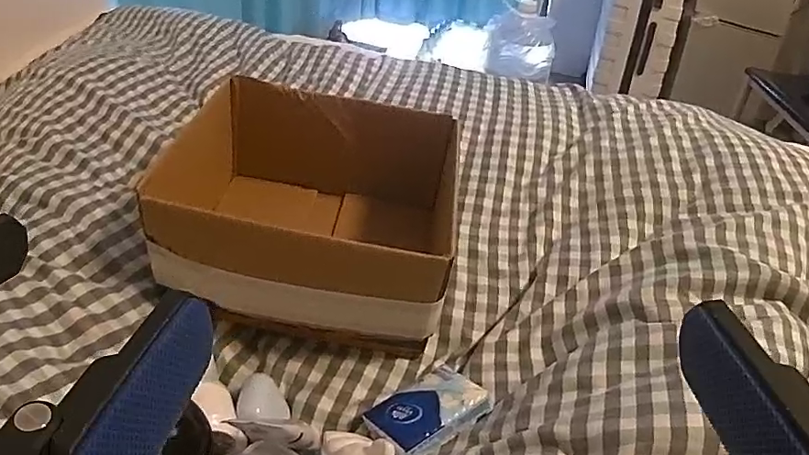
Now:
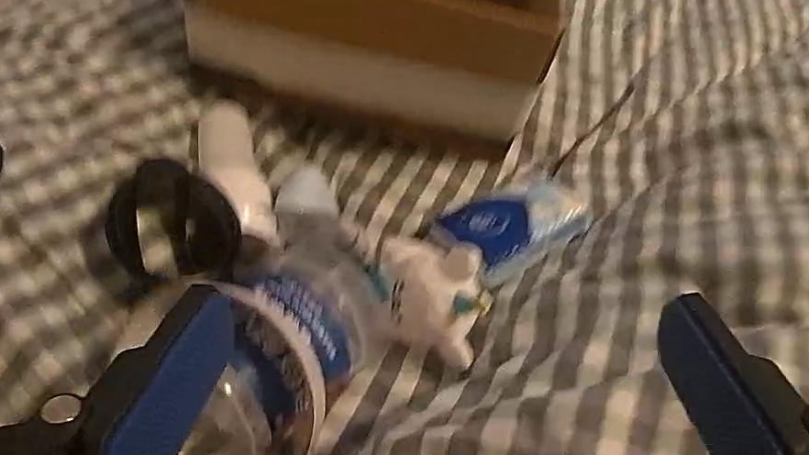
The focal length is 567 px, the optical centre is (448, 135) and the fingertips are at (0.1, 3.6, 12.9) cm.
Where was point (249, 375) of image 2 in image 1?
out of view
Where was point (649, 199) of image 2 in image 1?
[540, 382]
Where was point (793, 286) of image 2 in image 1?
[649, 447]
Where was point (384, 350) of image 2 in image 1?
out of view
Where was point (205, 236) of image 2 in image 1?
[184, 437]
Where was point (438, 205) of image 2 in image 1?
[369, 398]
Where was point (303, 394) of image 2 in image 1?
out of view
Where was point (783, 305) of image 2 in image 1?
out of view
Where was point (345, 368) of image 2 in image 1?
out of view
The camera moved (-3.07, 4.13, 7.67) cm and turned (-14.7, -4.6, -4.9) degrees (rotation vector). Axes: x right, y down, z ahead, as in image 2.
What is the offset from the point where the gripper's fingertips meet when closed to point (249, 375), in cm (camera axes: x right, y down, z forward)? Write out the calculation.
Match in image 1: out of view, so can't triangulate
Depth ≈ 17.9 cm
Right of the camera ≈ -7.1 cm
Down from the camera ≈ 8.5 cm
Offset = (right, down, depth) − fingertips = (-7.1, 8.5, 17.9) − (0.1, 3.6, 12.9) = (-7.2, 4.9, 5.0) cm
Between the fingers? no
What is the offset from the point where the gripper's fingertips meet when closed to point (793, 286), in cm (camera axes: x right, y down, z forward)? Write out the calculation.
Match in image 1: (649, 447)
Lens distortion: too large to triangulate
Depth ≈ 20.0 cm
Right of the camera ≈ 14.5 cm
Down from the camera ≈ 6.4 cm
Offset = (right, down, depth) − fingertips = (14.5, 6.4, 20.0) − (0.1, 3.6, 12.9) = (14.4, 2.8, 7.1) cm
Between the fingers? no
